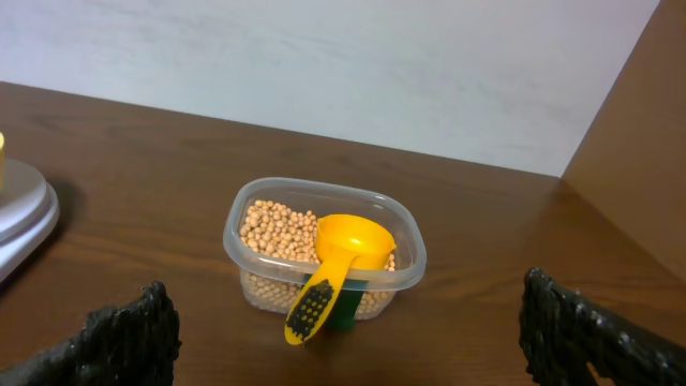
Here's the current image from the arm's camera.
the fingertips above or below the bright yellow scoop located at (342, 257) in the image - below
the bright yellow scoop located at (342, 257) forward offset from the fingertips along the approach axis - 0.137 m
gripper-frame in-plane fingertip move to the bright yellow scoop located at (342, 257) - 0.001 m to the right and 0.077 m down
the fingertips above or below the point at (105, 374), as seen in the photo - above
